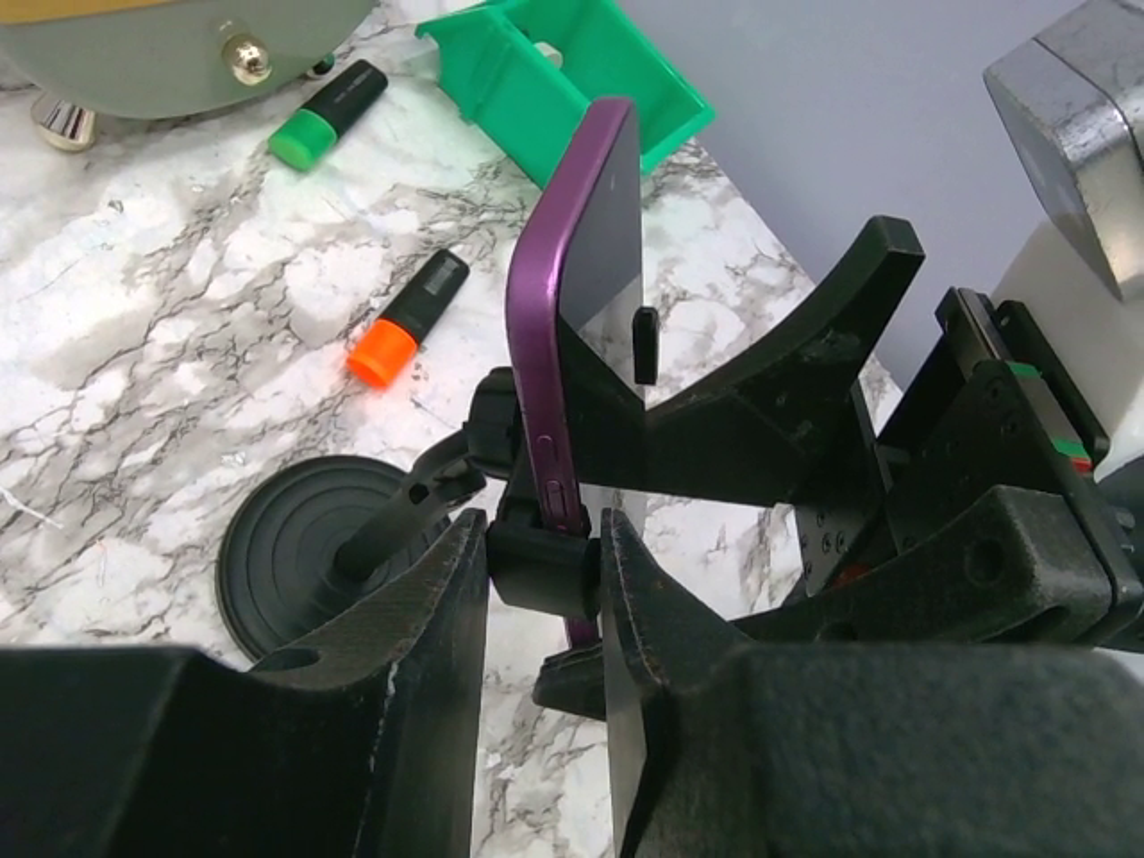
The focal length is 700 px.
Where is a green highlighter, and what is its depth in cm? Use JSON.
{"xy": [311, 133], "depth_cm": 40.5}
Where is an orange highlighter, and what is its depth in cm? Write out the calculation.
Pixel: (403, 326)
Edge pixels: (389, 302), (427, 332)
Apparent size = √((427 - 389)² + (332 - 302)²) = 48 px
Real size ≈ 2.7 cm
Distance = focal length × real size / apparent size = 700 × 2.7 / 48 = 39.4 cm
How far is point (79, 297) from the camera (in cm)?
32.5
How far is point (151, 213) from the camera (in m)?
0.36
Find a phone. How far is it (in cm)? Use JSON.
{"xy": [578, 258], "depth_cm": 11.9}
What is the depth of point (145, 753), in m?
0.04
